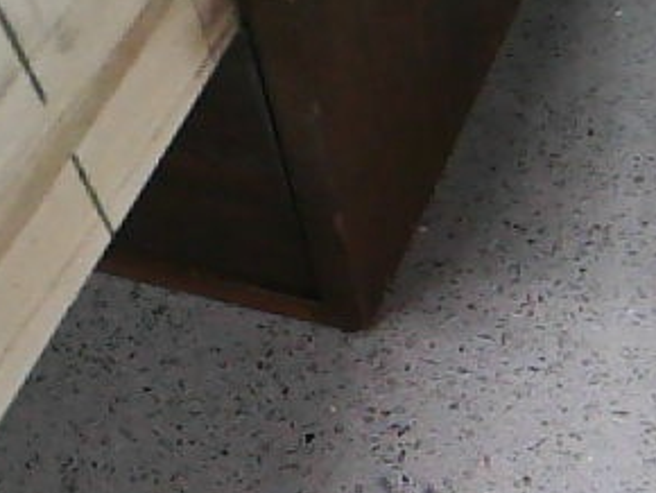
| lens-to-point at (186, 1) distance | 23 cm |
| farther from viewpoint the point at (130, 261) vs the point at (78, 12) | The point at (130, 261) |
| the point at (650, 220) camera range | 35 cm |
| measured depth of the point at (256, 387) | 33 cm |
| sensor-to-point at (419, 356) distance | 33 cm |
